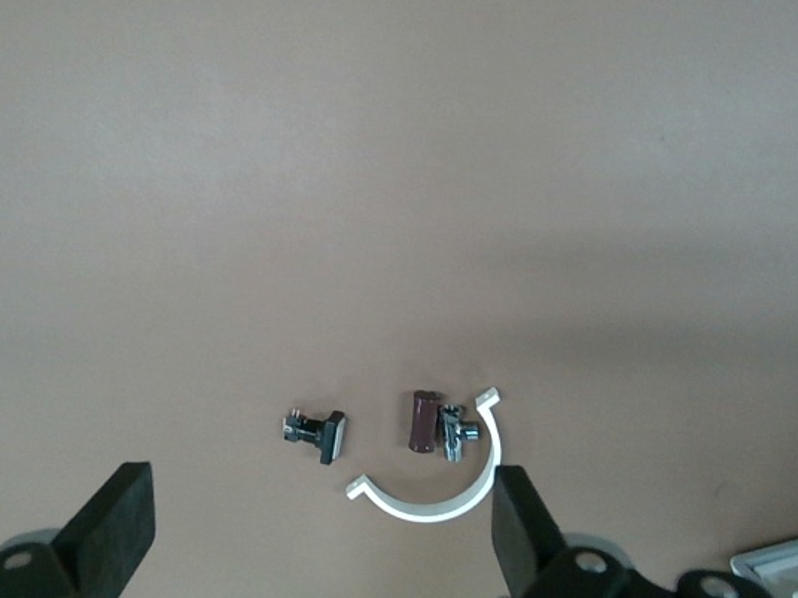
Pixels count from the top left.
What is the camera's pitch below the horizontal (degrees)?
79
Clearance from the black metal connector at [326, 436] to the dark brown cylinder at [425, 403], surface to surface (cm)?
6.9
